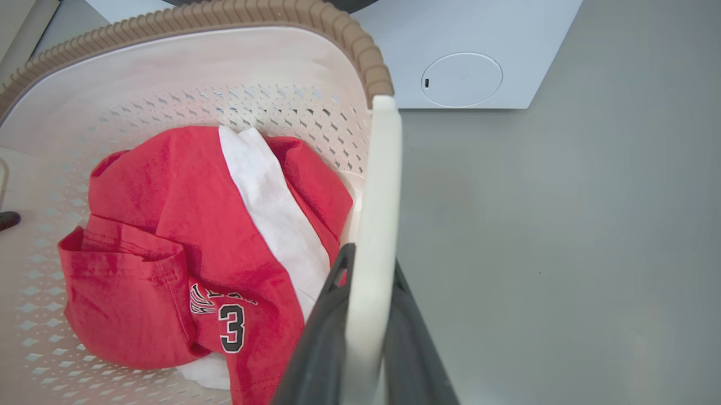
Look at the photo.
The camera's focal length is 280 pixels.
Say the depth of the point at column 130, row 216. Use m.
Around 0.186 m.
